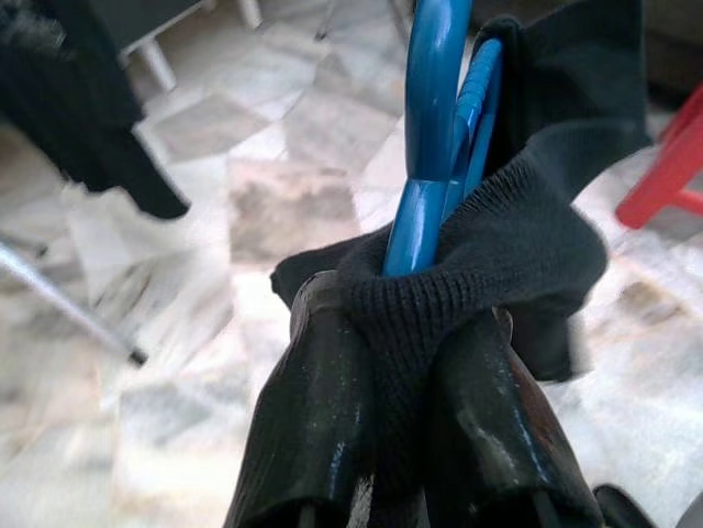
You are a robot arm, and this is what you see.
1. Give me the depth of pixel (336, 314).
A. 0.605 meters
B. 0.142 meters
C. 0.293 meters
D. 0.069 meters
D. 0.069 meters
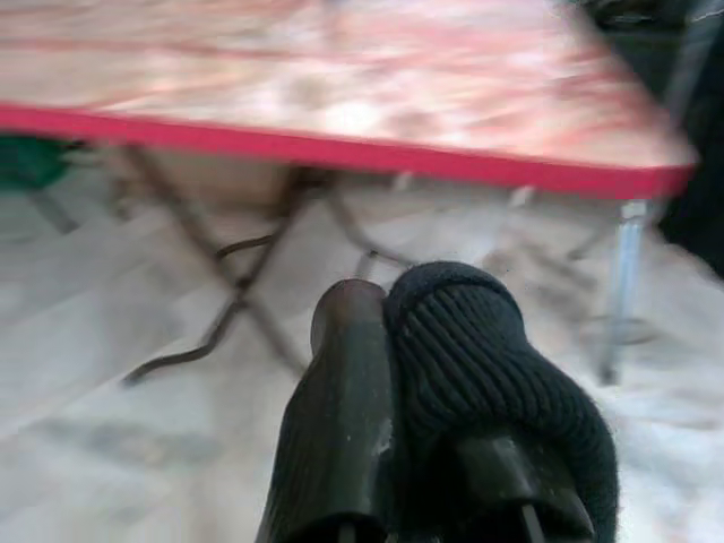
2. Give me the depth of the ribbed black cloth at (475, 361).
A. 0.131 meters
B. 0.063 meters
B. 0.063 meters
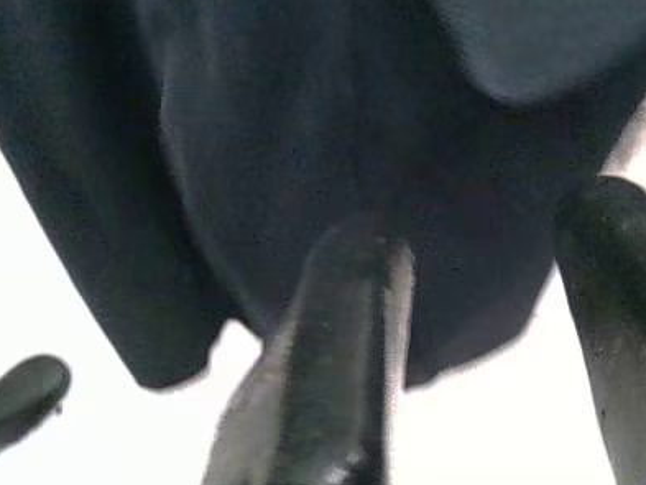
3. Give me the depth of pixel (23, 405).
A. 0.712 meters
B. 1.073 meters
A. 0.712 meters
